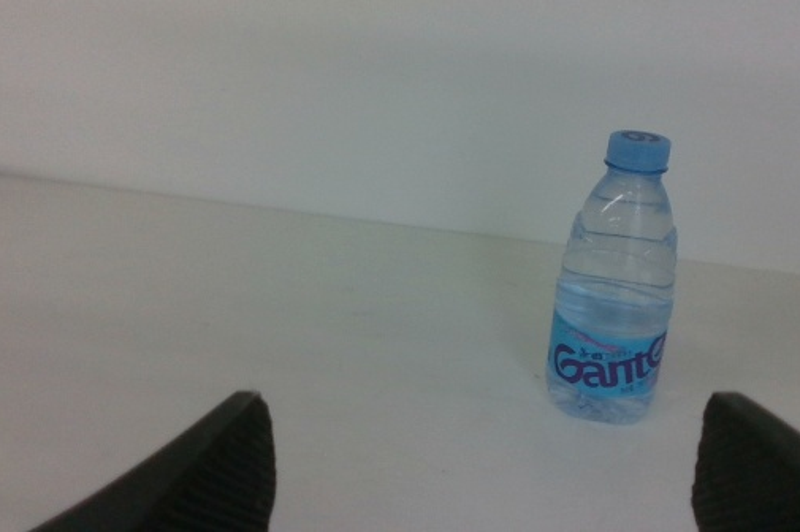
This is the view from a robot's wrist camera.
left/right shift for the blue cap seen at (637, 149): 3.3 in to the right
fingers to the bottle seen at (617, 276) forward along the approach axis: 9.8 in
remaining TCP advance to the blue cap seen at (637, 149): 9.7 in
